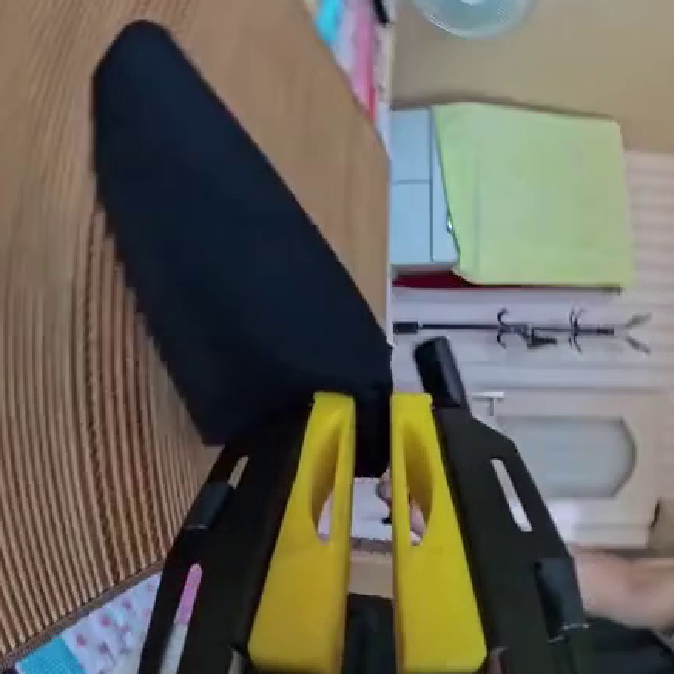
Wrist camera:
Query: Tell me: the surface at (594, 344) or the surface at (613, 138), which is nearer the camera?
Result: The surface at (613, 138).
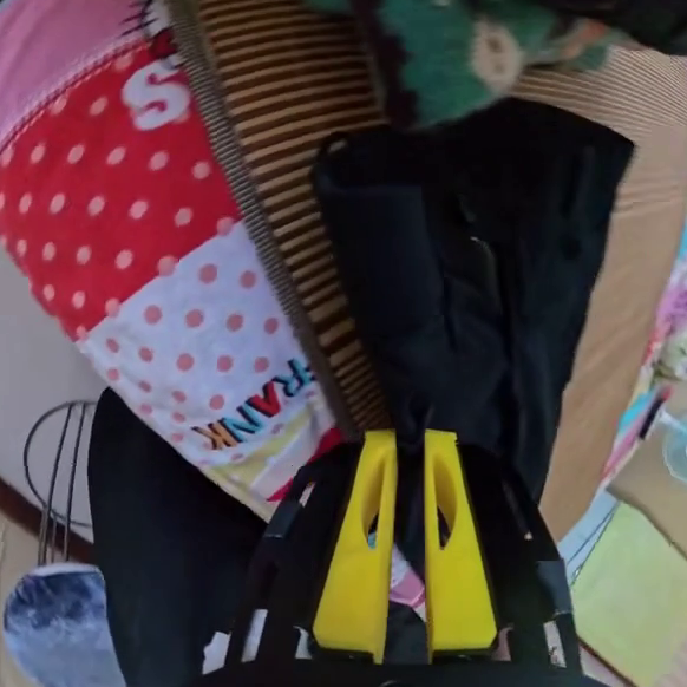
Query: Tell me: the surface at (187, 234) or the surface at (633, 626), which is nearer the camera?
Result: The surface at (187, 234).
